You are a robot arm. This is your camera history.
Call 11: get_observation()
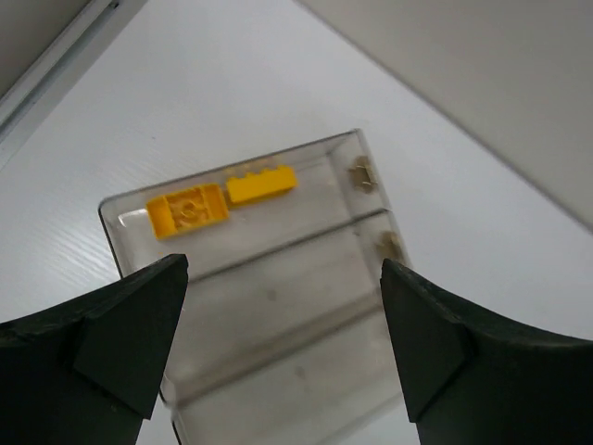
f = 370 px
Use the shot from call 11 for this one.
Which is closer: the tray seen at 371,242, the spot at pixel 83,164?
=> The spot at pixel 83,164.
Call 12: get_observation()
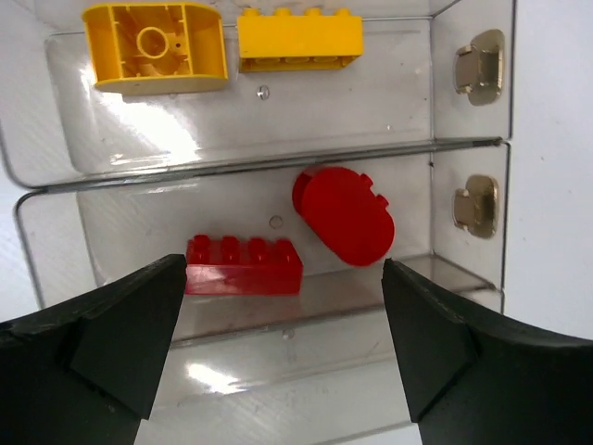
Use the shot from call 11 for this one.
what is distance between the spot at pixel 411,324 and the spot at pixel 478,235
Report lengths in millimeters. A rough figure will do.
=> 372 mm.
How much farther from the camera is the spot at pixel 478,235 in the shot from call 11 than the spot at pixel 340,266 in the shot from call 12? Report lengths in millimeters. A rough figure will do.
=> 188 mm.
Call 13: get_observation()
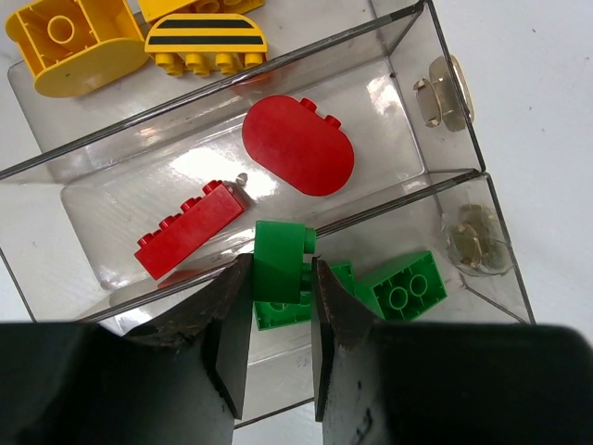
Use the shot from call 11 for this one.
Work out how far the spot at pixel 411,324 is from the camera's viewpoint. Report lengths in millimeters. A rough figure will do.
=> 109 mm.
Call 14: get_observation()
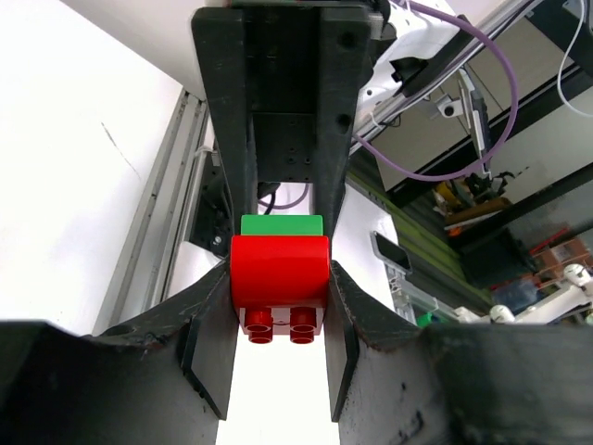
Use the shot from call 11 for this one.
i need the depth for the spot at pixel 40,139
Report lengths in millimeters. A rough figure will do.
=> 299 mm.
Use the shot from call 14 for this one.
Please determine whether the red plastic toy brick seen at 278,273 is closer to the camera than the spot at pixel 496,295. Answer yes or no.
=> Yes.
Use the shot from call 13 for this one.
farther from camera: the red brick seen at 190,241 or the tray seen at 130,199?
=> The tray.
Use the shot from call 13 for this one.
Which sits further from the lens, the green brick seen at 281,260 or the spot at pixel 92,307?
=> The spot at pixel 92,307.
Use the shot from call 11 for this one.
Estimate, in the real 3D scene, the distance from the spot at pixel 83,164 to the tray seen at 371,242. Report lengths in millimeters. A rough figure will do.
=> 278 mm.
